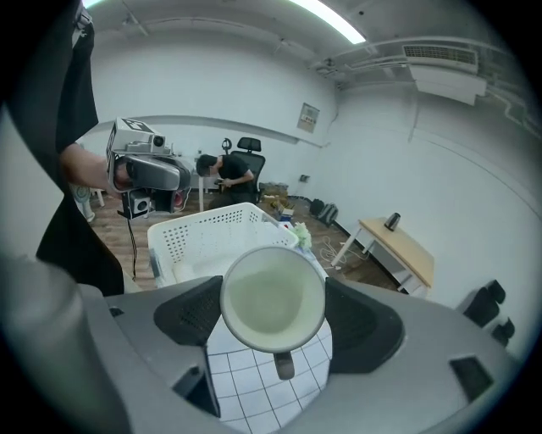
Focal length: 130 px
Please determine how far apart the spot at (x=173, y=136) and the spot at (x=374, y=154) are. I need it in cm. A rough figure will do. Approx. 363 cm.
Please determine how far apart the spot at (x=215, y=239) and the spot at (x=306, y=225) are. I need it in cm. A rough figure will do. Approx. 211 cm.
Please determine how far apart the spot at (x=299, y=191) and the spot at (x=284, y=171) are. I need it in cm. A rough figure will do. Approx. 76 cm.
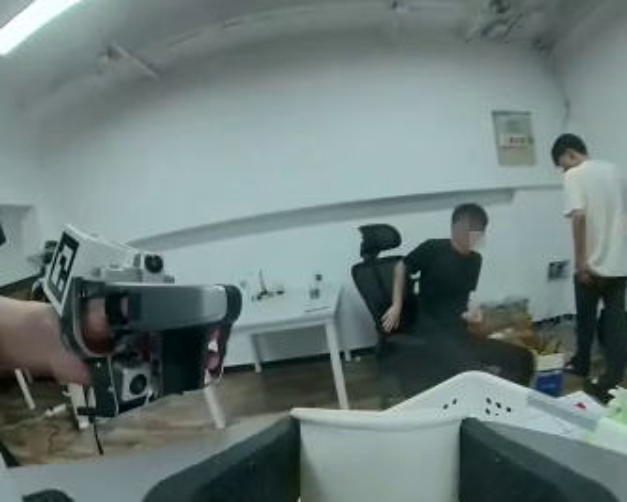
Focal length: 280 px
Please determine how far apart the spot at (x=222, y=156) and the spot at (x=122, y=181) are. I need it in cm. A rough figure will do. Approx. 114 cm.
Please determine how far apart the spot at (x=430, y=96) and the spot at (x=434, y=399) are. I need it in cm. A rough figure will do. Approx. 278 cm.
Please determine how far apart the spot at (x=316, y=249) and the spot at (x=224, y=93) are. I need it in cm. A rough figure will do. Approx. 172 cm.
